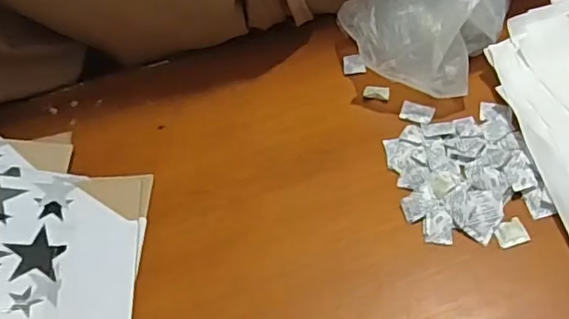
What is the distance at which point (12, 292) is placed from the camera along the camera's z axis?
0.631 metres

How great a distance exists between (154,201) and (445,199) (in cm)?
33.7

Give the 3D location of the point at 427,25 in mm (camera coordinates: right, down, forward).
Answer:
(170, -159, 656)

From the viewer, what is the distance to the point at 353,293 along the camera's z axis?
612 mm

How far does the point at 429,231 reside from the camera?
614 millimetres

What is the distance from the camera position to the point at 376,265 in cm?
62.0

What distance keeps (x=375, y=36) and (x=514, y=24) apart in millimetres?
189

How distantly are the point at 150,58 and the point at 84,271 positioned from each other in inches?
11.87

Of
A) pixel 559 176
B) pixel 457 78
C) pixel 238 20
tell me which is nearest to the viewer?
pixel 559 176

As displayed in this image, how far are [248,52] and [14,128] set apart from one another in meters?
0.313

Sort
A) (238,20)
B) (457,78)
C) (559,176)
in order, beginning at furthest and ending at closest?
(238,20) → (457,78) → (559,176)

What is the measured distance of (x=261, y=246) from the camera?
660 millimetres

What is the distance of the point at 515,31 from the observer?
70.0 centimetres

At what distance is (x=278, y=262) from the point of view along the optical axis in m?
0.649

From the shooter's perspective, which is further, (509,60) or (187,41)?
(187,41)

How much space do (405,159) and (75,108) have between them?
45.3 centimetres

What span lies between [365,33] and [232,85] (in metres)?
0.202

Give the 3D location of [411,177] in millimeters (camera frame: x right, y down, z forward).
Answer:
(148, 21, 652)

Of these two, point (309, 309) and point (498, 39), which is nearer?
point (309, 309)

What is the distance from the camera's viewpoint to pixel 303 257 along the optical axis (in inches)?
25.45

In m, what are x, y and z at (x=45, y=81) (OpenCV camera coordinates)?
(-0.323, -0.110, 0.840)

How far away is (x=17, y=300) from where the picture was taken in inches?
24.74

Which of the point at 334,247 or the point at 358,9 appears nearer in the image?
the point at 334,247
